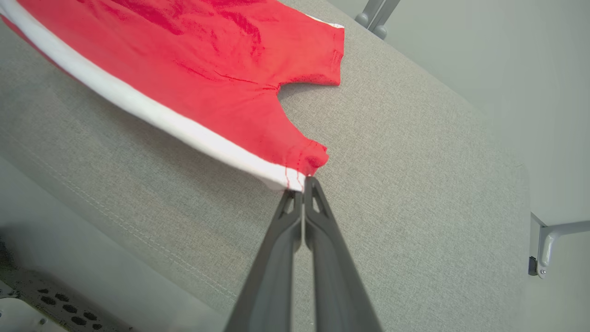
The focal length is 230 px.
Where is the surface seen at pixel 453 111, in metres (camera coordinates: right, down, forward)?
(0.287, -0.096, 0.407)

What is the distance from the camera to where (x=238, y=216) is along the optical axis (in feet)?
0.819

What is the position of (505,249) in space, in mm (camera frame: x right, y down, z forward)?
(318, 128, 331)

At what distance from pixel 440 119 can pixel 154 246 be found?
1.483 feet

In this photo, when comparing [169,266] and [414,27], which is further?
[414,27]

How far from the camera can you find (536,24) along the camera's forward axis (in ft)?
1.608

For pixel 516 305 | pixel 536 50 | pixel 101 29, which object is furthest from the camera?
pixel 536 50

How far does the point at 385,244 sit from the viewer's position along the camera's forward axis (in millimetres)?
278

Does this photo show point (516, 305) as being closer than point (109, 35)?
No

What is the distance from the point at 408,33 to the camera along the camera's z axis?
0.651 metres

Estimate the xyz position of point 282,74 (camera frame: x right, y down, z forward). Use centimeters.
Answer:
(-1.6, -11.9, 29.8)

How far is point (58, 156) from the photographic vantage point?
0.237 m

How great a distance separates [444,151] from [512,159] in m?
0.185

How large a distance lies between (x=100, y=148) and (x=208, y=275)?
0.181 meters

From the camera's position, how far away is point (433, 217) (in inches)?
12.13

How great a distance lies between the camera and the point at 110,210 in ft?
0.774

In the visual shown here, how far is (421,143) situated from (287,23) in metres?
0.269

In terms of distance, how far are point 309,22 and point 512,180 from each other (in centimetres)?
44.4

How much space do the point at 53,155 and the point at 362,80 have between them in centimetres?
40.8

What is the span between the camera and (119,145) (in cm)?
24.5

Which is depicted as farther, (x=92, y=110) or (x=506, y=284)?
(x=506, y=284)

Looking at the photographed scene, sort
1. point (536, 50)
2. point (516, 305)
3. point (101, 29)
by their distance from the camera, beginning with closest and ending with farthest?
point (101, 29)
point (516, 305)
point (536, 50)

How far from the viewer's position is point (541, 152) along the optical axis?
2.275 feet
